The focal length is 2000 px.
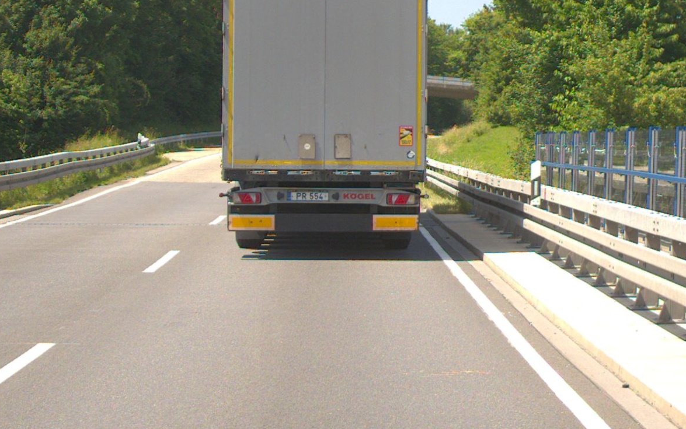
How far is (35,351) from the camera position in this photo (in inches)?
560

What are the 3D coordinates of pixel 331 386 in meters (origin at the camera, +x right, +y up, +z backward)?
(-0.07, -1.05, -12.37)

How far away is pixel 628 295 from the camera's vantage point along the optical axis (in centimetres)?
1821

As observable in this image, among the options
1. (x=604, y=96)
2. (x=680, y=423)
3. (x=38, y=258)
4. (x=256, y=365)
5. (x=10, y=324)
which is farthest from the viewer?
(x=604, y=96)

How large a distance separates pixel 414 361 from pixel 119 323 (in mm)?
3490

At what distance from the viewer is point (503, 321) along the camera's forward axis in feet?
54.9

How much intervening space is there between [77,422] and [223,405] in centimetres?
95

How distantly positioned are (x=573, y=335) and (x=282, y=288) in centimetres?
510

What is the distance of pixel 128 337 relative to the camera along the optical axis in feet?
50.0

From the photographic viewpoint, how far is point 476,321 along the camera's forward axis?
1672 cm

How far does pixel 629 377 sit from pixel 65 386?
360 cm

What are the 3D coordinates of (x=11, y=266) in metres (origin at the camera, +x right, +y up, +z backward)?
(-3.82, -0.59, -23.16)

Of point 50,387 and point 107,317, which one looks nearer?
point 50,387

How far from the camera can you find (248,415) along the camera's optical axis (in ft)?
35.5

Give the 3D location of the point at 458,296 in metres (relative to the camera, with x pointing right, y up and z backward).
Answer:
(1.12, -0.79, -19.45)

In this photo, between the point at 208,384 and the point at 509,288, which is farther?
the point at 509,288

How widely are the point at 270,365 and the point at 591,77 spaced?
139ft

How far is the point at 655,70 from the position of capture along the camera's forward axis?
52576 mm

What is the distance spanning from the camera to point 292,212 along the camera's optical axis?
2455 centimetres

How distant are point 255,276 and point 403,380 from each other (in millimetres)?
9227

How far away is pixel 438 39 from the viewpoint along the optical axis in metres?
24.2

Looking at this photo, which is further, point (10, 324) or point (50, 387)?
point (10, 324)

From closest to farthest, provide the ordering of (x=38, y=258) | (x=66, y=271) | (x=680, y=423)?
(x=680, y=423)
(x=66, y=271)
(x=38, y=258)
